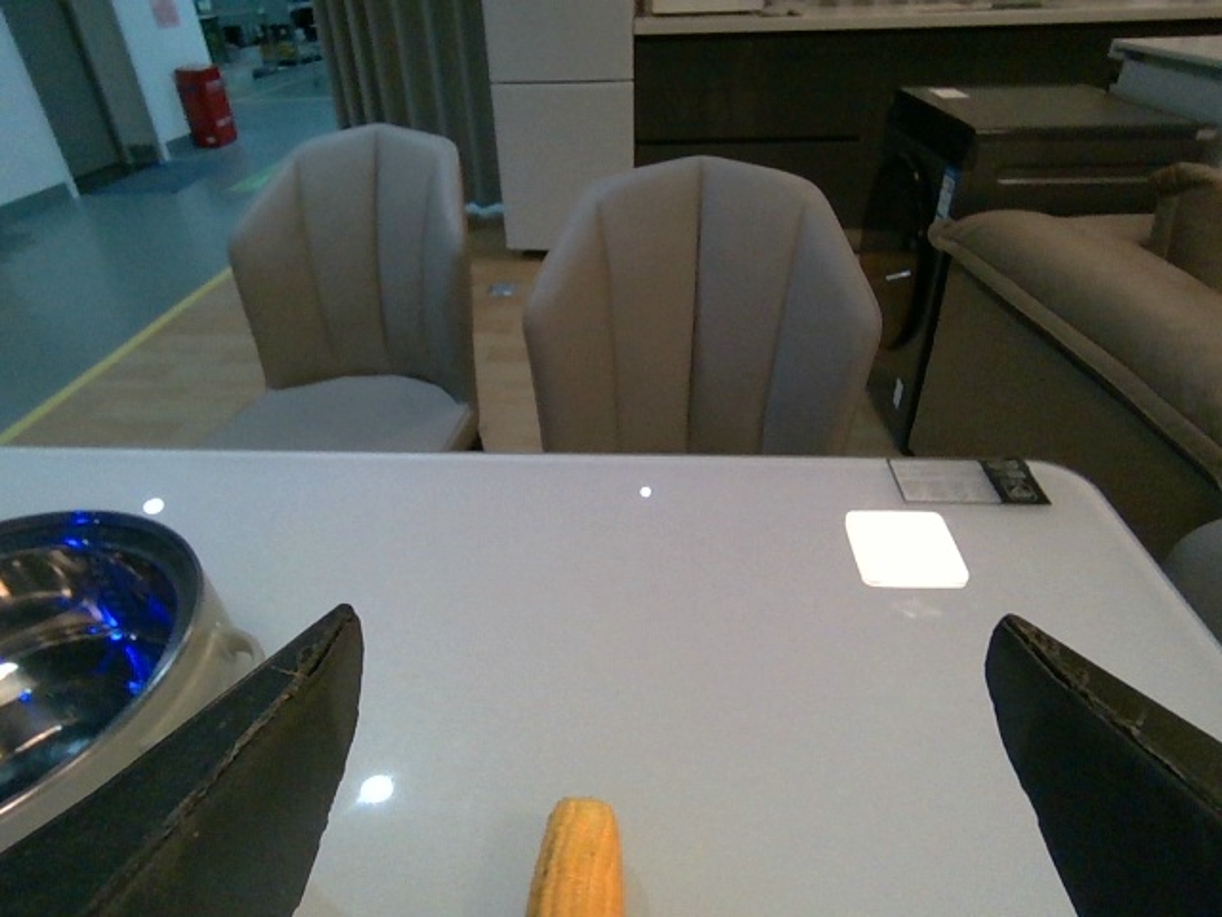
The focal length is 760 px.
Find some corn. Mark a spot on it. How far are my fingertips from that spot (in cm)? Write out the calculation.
Where the fingertips would meet: pixel (671, 638), depth ≈ 10.0 cm
Corn: pixel (577, 862), depth ≈ 37.2 cm
Ahead = object depth - fingertip depth = 37.2 - 10.0 = 27.2 cm
Right of the fingertips ≈ -2.5 cm
Down from the fingertips ≈ 17.2 cm
Total distance = sqrt(ahead^2 + right^2 + down^2) = sqrt(27.2^2 + (-2.5)^2 + 17.2^2) = 32.3 cm
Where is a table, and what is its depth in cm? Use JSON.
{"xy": [669, 575], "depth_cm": 64.3}
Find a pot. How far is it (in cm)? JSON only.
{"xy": [86, 633], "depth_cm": 47.2}
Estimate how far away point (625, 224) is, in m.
1.024
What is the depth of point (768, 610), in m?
0.609
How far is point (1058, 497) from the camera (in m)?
0.730
